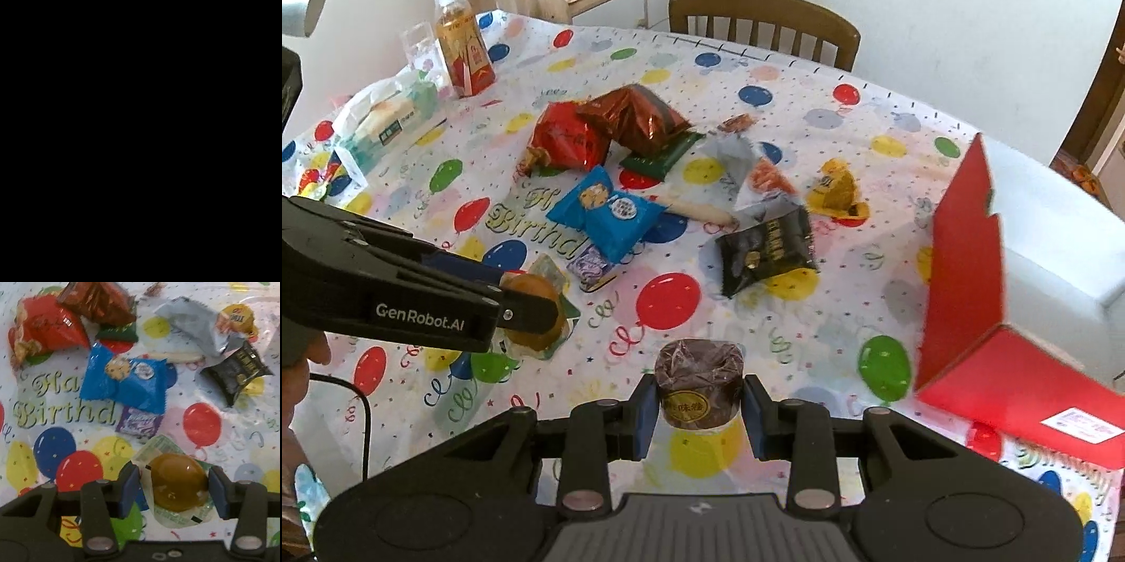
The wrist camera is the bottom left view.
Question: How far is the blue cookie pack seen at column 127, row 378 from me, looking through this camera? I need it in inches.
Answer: I'd say 9.0 inches.

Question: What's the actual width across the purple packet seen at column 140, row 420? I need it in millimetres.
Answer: It's about 25 millimetres across.

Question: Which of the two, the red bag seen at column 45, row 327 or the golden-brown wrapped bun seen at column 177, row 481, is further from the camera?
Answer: The red bag is farther.

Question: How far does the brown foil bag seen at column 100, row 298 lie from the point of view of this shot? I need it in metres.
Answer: 0.254 metres or so.

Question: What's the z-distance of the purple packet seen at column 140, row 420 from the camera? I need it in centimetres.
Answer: Around 23.4 centimetres.

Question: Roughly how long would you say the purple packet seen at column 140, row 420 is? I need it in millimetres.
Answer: Maybe 37 millimetres.

